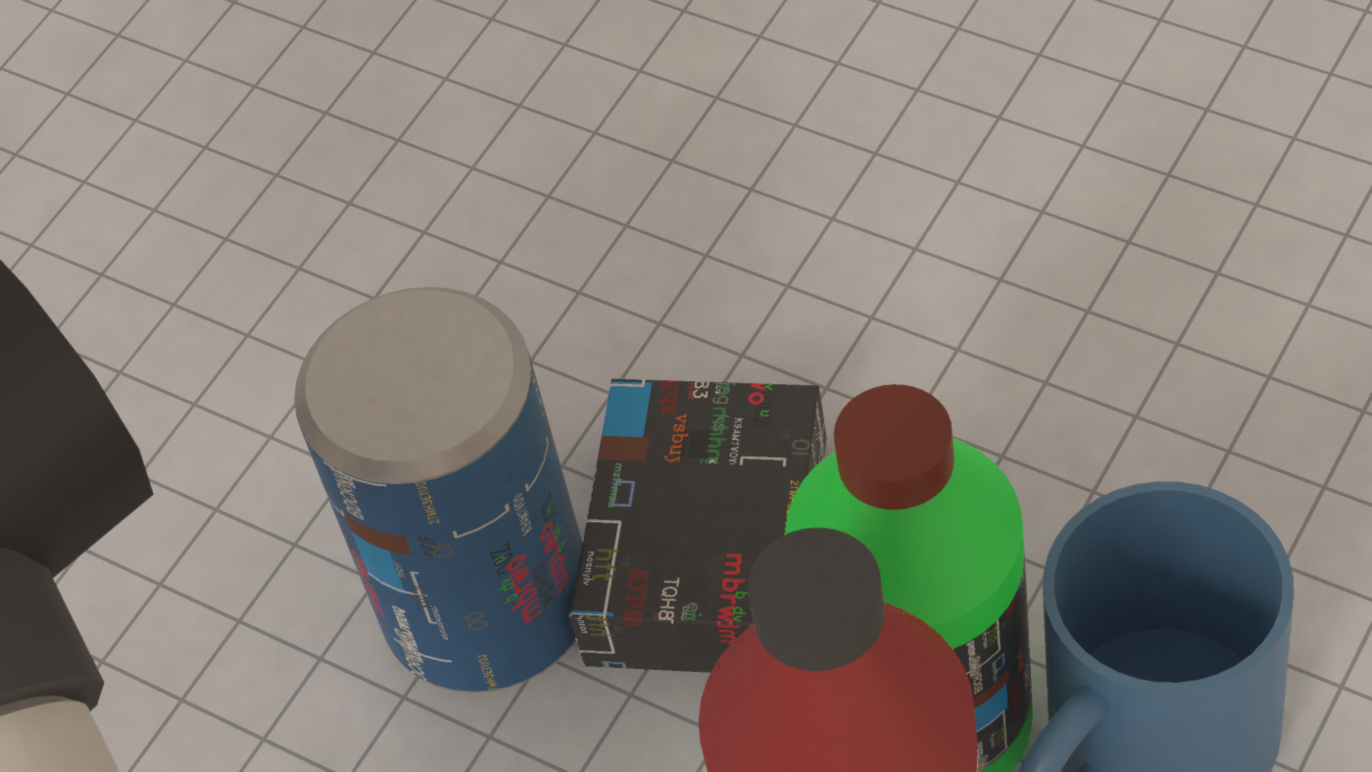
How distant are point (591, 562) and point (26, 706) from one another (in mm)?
283

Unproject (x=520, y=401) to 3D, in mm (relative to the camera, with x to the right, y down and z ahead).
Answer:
(-45, 4, 782)

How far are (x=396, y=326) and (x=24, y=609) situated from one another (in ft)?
0.70

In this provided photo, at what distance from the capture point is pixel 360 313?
2.632 feet

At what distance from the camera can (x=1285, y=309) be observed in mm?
914

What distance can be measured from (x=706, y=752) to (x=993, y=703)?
130 mm

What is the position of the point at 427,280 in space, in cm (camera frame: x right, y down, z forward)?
(-8.6, -3.5, 96.4)

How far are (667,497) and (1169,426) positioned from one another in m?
0.16

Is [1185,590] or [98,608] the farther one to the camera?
[98,608]

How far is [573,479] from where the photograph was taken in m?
0.91

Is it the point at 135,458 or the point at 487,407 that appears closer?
the point at 135,458

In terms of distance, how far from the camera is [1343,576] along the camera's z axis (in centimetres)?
85.5

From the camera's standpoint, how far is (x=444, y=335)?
794 millimetres

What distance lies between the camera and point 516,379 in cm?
78.4

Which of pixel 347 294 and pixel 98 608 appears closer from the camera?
pixel 98 608

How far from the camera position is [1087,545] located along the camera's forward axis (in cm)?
79.8

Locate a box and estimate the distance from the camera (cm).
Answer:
[686,515], 86.0 cm

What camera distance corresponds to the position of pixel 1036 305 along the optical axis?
927 millimetres
